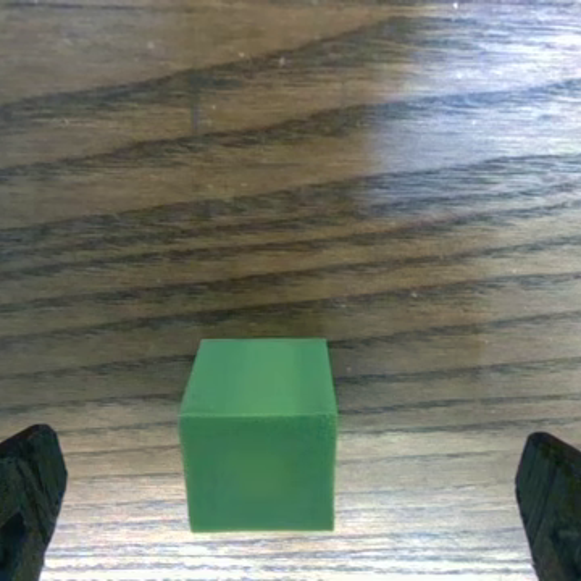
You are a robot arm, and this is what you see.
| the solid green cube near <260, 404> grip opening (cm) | 2.5 |
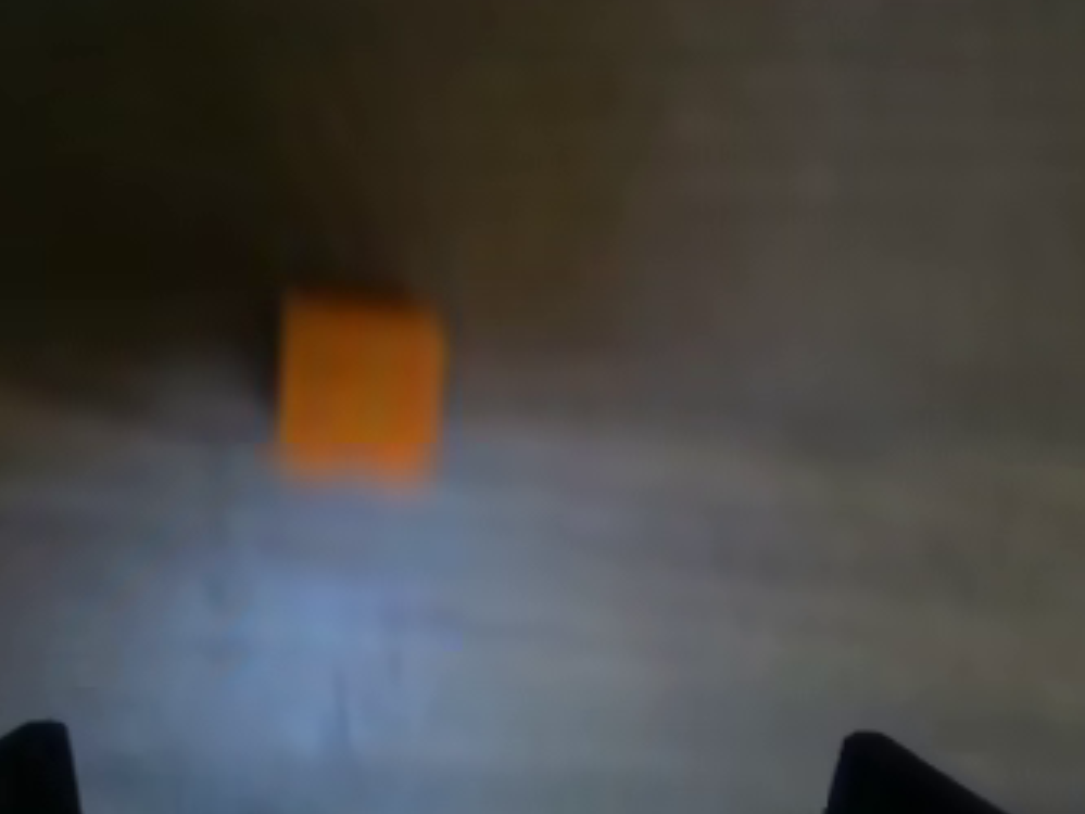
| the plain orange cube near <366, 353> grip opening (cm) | 2.6 |
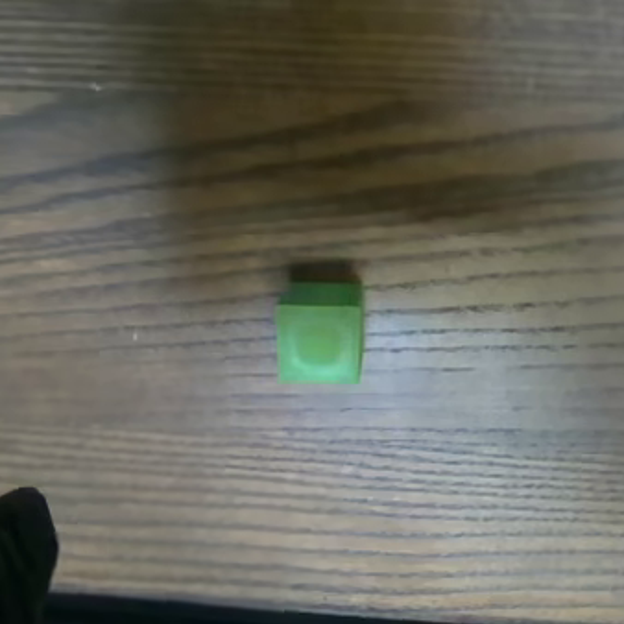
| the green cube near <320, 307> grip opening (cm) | 2.6 |
